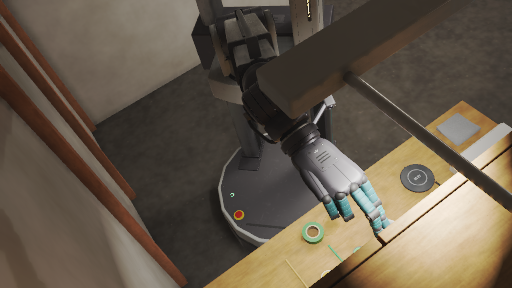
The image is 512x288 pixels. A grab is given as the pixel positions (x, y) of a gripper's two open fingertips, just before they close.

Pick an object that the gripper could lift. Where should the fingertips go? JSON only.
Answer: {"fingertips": [[298, 235], [328, 232]]}

